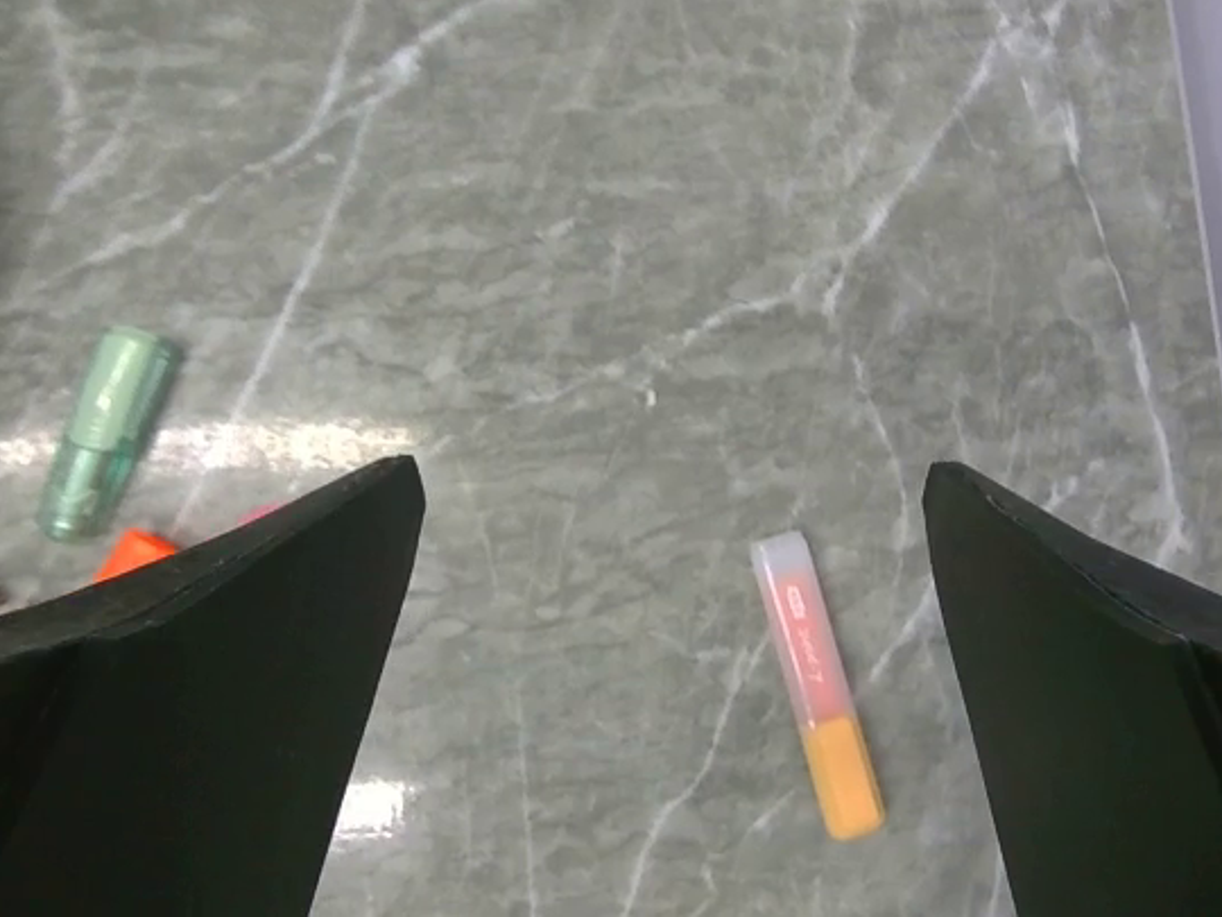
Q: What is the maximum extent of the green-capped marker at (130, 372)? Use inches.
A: 3.3 in
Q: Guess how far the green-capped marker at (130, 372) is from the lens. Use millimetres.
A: 346 mm
